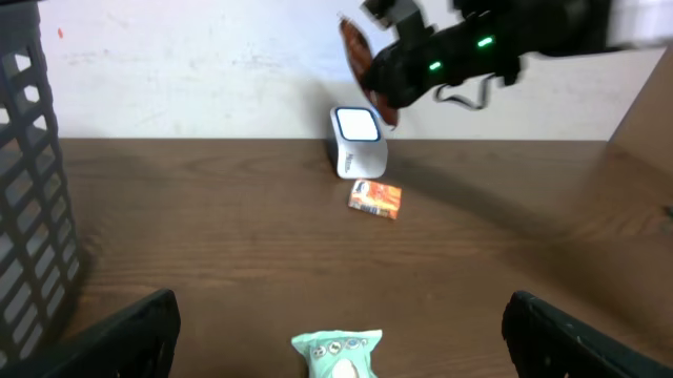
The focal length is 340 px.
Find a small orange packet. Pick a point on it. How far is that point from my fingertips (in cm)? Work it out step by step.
Where the fingertips would meet: at (334, 310), depth ≈ 9.5 cm
Small orange packet: at (374, 198), depth ≈ 53.1 cm
Forward = object depth − fingertip depth = 53.1 − 9.5 = 43.6 cm
Right of the fingertips ≈ 5.7 cm
Down from the fingertips ≈ -2.0 cm
Distance = √(forward² + right² + down²) = √(43.6² + 5.7² + (-2.0)²) = 44.0 cm
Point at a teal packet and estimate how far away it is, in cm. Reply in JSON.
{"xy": [334, 351], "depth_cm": 30.6}
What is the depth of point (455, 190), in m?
0.617
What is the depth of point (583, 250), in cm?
52.4
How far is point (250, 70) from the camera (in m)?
0.597
